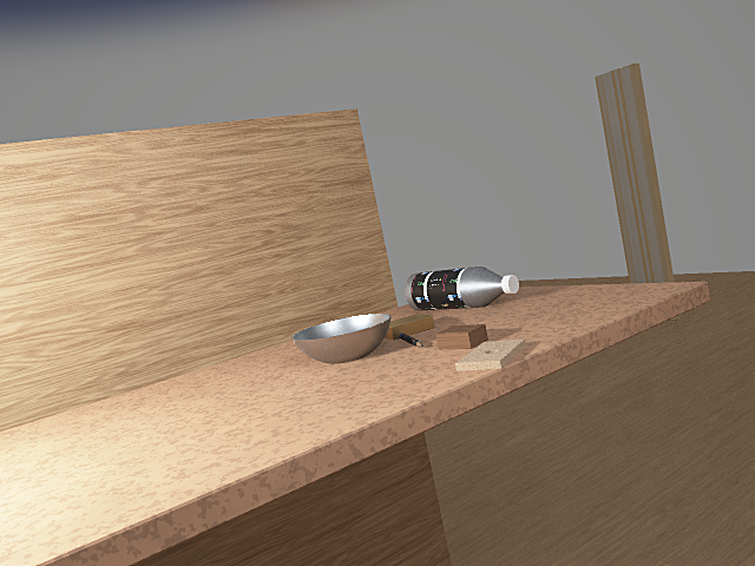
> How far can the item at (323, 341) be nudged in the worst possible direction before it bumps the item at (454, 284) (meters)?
0.183 meters.
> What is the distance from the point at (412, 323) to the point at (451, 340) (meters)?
0.157 meters.
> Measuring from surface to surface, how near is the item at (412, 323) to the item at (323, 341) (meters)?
0.024 meters.
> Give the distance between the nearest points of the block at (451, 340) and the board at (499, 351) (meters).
0.021 meters.
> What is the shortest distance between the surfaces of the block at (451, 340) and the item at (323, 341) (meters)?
0.074 meters.
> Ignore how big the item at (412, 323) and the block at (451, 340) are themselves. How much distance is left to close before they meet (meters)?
0.116 meters.
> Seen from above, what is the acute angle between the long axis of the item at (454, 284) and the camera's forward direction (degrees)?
44°.
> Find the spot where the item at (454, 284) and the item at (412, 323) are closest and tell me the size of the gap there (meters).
0.084 meters.
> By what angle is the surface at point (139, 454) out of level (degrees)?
0°.
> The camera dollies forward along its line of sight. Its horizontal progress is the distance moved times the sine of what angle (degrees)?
84°.
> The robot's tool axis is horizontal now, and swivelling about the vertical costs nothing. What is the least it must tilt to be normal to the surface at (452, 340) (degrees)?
1°.
